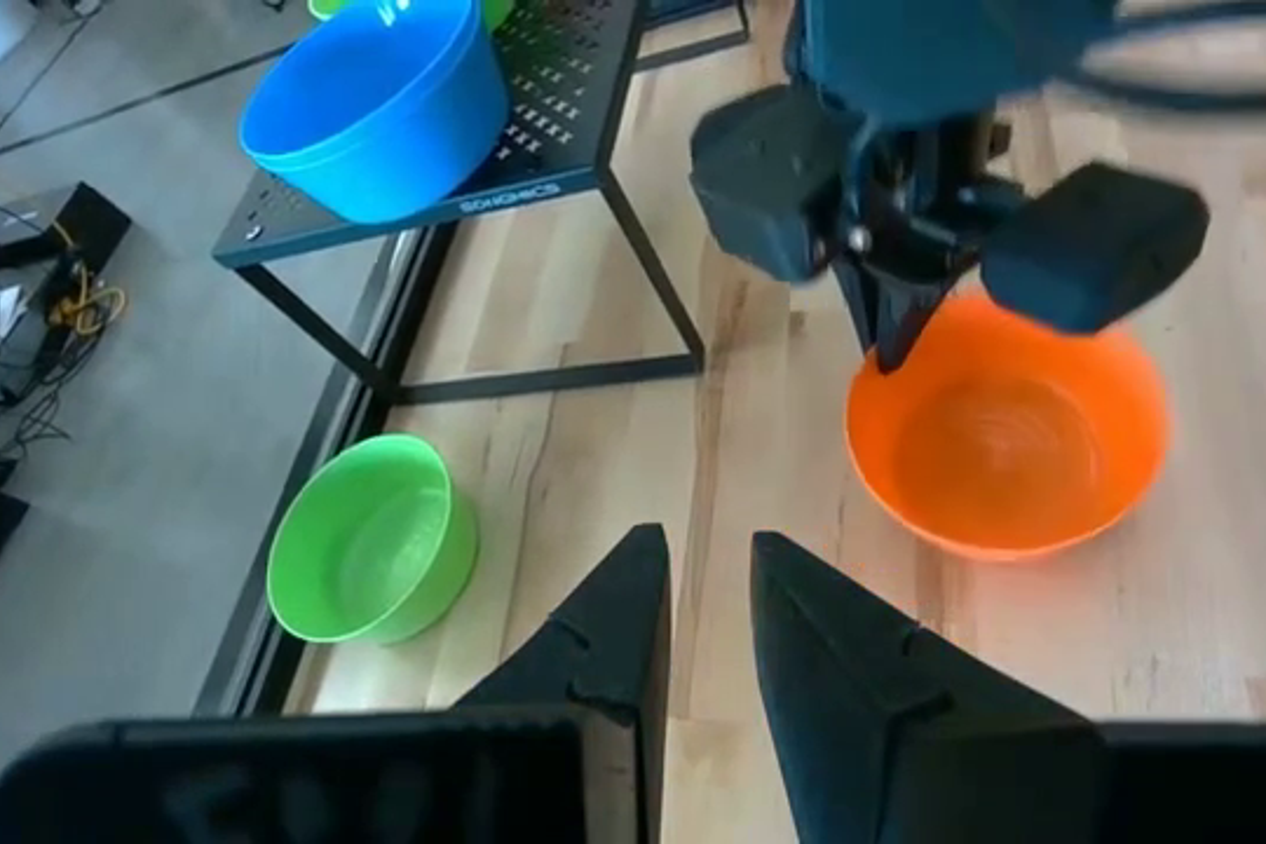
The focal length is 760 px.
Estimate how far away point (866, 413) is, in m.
0.34
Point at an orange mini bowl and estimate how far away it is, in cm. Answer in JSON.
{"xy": [1006, 432], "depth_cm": 33.9}
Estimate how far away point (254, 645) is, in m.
0.43
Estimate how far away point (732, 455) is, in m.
0.39
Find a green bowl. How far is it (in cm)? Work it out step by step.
Pixel: (376, 538)
Endpoints: (269, 606), (461, 496)
Size in the image = sqrt((461 - 269)^2 + (606 - 496)^2) = 221 px
True size ≈ 12.0 cm
Depth = focal length * true size / size in the image = 760 * 12.0 / 221 = 41.3 cm
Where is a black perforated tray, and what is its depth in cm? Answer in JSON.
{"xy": [563, 38], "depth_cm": 37.1}
